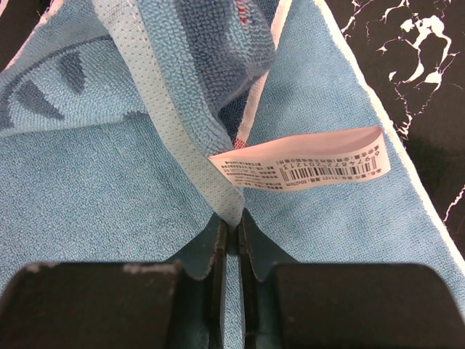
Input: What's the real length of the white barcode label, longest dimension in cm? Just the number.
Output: 5.8
